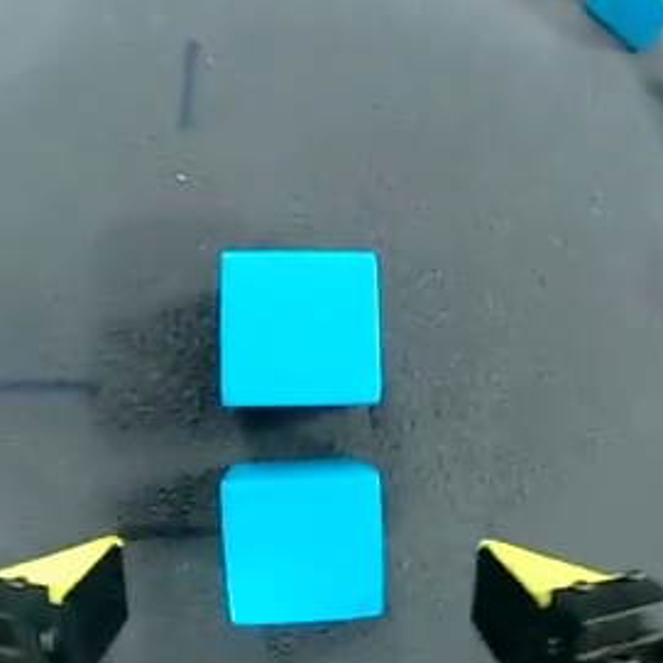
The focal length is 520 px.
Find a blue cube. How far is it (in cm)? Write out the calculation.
Location: (299, 519)
Edges: (222, 546), (384, 539)
Apparent size = sqrt((384 - 222)**2 + (546 - 539)**2) = 162 px
Real size ~ 3.1 cm
Distance from the camera = focal length * real size / apparent size = 520 * 3.1 / 162 = 10.0 cm
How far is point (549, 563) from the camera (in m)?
0.09
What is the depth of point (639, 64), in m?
0.14
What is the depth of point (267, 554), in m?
0.09
